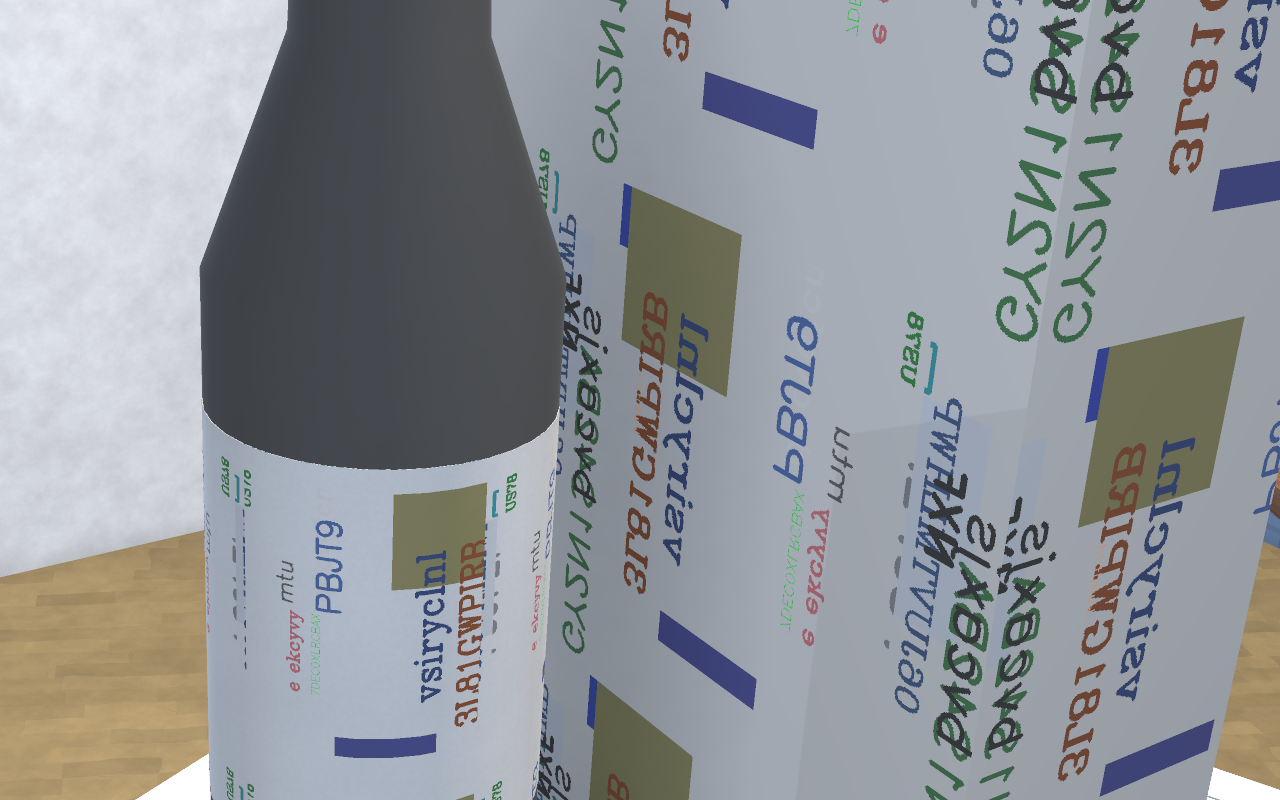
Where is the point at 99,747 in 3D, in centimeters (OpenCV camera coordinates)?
(-82.4, 53.0, 281.6)

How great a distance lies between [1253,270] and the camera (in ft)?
0.92

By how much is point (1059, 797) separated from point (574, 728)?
111 millimetres

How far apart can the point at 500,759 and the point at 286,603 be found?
4.9 cm

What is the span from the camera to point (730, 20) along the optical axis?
0.30 metres

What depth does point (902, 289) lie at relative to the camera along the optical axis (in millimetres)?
275

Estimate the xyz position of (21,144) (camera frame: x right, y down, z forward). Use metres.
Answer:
(-1.019, -0.421, 3.043)

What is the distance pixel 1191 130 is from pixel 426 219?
112 mm

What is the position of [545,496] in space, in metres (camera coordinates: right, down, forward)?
(-0.016, 0.016, 0.312)

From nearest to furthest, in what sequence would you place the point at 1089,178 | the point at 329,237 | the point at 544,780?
1. the point at 1089,178
2. the point at 329,237
3. the point at 544,780

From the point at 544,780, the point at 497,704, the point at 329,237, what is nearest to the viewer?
the point at 329,237

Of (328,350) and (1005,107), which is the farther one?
(328,350)

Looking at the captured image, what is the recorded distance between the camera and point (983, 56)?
25.4 cm

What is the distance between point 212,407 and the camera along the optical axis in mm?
298

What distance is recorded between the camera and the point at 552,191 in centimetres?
34.8

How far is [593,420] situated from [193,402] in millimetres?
3163

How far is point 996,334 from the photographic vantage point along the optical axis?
0.856ft

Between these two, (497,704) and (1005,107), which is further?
(497,704)

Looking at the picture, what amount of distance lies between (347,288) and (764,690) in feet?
0.34

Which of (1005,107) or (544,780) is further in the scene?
(544,780)

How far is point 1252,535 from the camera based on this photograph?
12.04 inches

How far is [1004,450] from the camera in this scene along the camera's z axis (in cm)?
26.3

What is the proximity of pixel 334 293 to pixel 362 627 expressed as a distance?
0.184 ft
